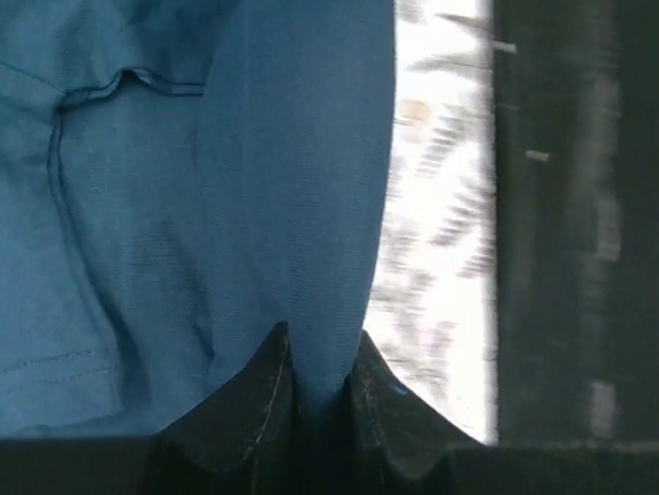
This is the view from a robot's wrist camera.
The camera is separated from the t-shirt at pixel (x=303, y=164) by 0.13 m.
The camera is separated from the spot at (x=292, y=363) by 0.12 m.
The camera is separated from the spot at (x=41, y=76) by 0.17 m.
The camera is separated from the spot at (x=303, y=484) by 0.10 m.
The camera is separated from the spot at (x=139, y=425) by 0.18 m.
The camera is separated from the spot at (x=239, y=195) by 0.16 m.
